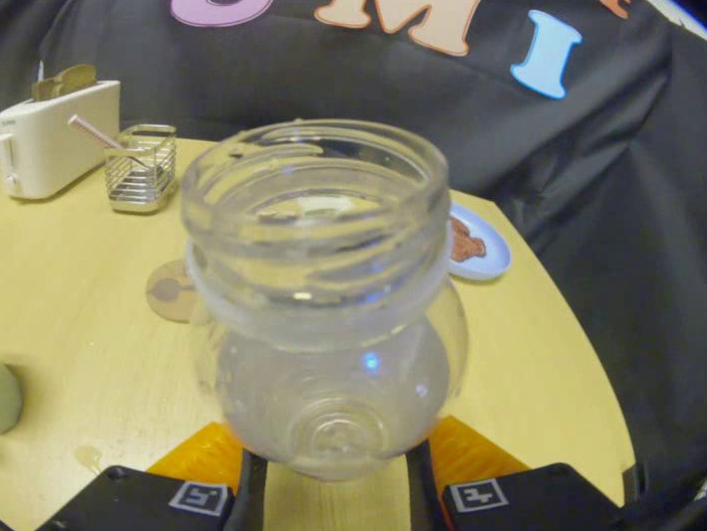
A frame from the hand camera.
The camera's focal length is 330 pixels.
The real-world distance between the point at (153,319) and the point at (62,317) is approximately 4 inches.
The estimated depth of the point at (487,137) from the camera is 27 inches.
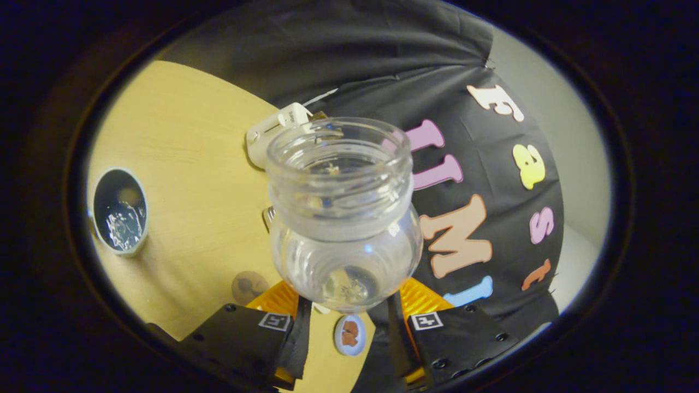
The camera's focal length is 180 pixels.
The real-world distance between the point at (481,254) and the point at (469,185) is approximately 14 inches.
The estimated depth of the point at (297,119) from the camera is 13 inches.
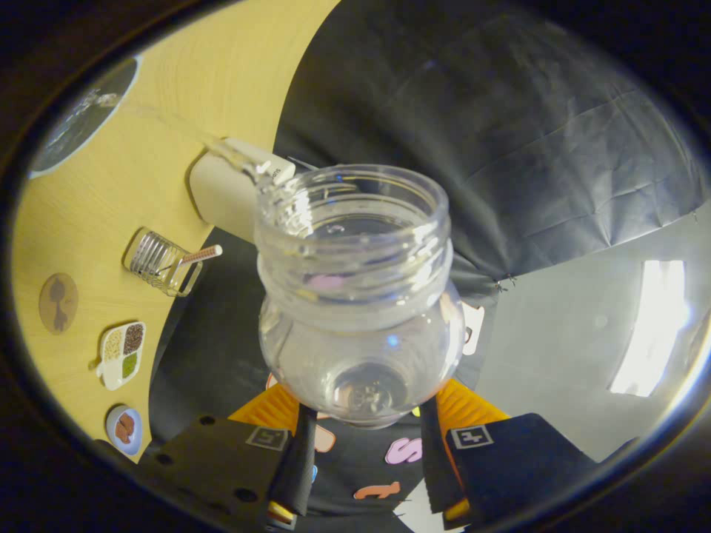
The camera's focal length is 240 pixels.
The real-world distance between the point at (307,374) and the point at (375,161) is approximately 35 inches.
The estimated depth of the point at (307,374) from the camera is 3 inches.
